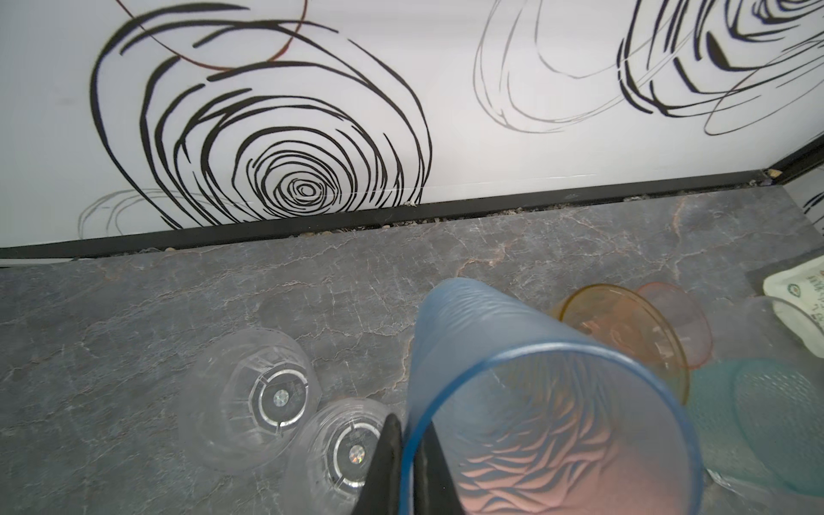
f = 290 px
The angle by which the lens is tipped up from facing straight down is 26°.
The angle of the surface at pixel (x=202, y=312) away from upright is 90°.
